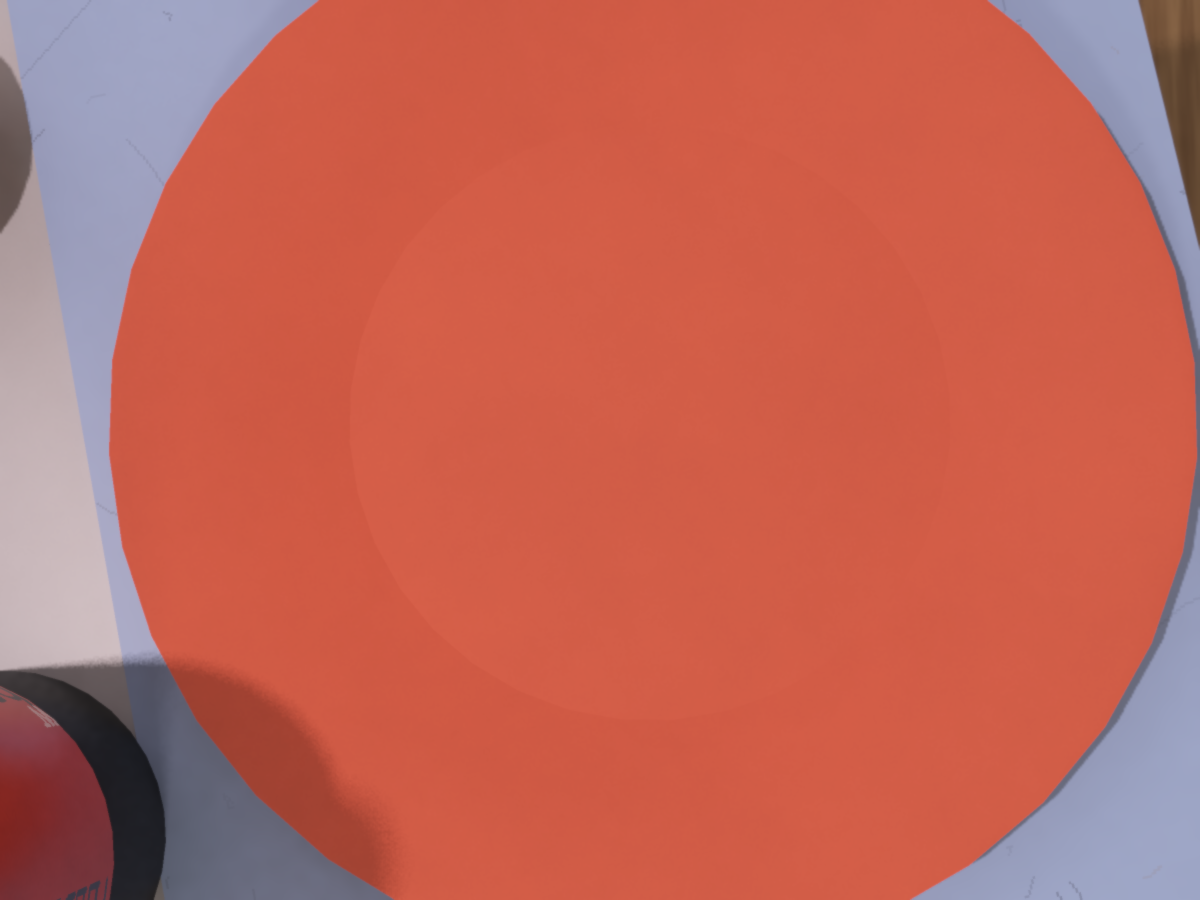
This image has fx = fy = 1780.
### How far into the scene is the plate at (x=653, y=440), counting from the camera, in centimetres?
40.6

### How far away does point (x=990, y=625) sit from the point where this was shot, in centimetres?
39.3

### Straight-line distance, point (x=846, y=276) to the plate at (x=653, y=440), in centimetres?
5.8

### What's the distance between point (x=987, y=448) and point (x=990, y=625), in centimetres?
4.0

### What is the depth value of point (x=527, y=302), in centimetres?
41.0

### Is point (x=846, y=276) nearer than 19 cm to the camera or not?
no

### How far is point (x=281, y=860) from where the picture was taken, in centimetres?
40.2

### What's the depth of point (x=987, y=448) in this frame, in centimetres?
40.1

